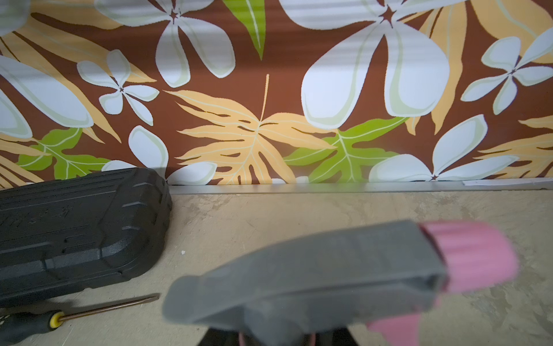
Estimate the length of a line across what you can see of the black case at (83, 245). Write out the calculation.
Physical span: about 14.5 cm
Opposite edges: (72, 179), (91, 287)
Span in the image = sqrt((91 - 72)^2 + (287 - 179)^2) = 110 px
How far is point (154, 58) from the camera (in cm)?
24.1
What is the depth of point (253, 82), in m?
0.26
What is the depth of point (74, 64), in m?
0.25
